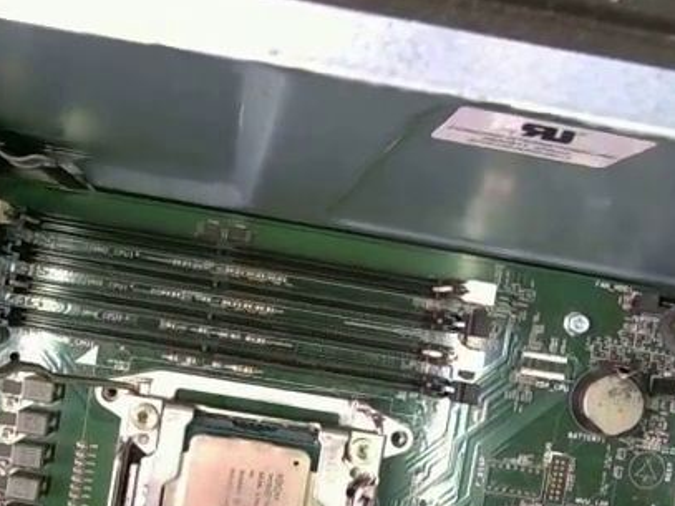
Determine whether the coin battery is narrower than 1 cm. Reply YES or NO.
NO

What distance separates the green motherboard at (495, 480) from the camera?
Somewhere near 21.8 cm.

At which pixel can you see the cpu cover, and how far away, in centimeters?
(150, 486), 20.6 cm

